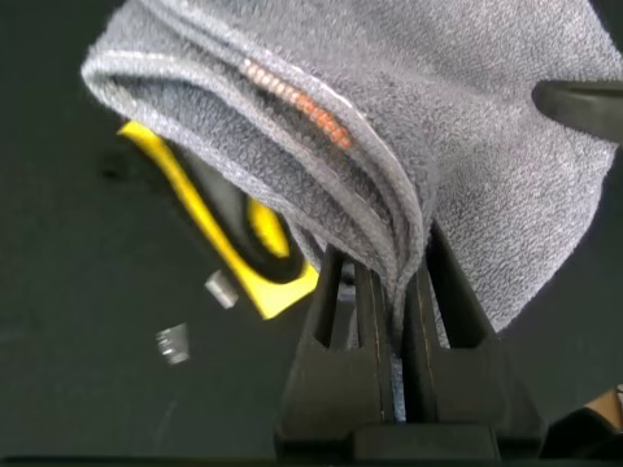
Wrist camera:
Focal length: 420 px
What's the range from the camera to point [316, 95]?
9.1 centimeters
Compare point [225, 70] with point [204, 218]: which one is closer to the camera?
Point [225, 70]
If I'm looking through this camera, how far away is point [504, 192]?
14.5 centimeters
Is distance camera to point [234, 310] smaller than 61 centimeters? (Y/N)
Y
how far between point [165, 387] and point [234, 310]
7.3 centimeters
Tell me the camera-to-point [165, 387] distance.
30.9 centimeters
